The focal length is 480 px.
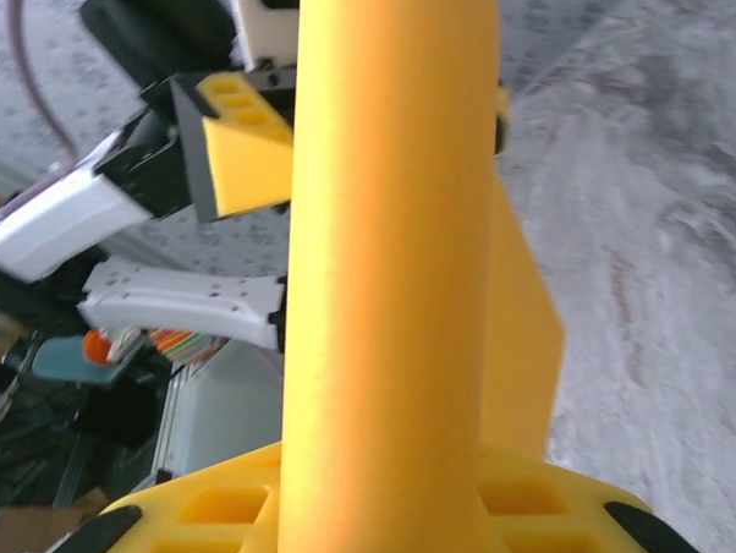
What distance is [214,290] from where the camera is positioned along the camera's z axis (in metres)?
0.48

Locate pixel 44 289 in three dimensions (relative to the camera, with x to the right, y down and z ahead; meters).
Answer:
(-0.307, 0.012, 0.449)

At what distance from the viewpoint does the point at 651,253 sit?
15.54 inches

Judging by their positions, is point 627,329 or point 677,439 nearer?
point 677,439

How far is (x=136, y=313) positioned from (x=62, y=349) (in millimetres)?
2917

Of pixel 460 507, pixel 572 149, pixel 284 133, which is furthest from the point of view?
pixel 572 149

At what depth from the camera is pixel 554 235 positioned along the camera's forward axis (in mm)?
478

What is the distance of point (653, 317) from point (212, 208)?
1.118ft

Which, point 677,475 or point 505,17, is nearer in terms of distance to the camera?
point 677,475

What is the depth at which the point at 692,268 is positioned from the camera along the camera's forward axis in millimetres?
364

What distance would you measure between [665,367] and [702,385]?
26mm

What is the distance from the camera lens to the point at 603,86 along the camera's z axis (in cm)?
53.4

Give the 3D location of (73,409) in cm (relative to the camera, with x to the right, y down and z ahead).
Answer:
(-183.9, 83.0, 296.1)

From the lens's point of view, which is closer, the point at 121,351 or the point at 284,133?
the point at 284,133

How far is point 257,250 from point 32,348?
3.36 m

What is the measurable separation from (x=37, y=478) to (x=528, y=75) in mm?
3358

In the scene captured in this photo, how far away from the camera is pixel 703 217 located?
378 millimetres

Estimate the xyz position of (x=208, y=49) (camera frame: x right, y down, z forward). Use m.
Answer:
(-0.089, -0.126, 0.262)

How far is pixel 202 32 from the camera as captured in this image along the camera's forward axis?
0.26 metres

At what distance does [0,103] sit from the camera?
0.62m

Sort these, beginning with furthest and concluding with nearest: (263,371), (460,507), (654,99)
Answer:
1. (263,371)
2. (654,99)
3. (460,507)

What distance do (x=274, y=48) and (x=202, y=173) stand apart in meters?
0.09

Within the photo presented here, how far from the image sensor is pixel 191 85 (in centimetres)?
17.5
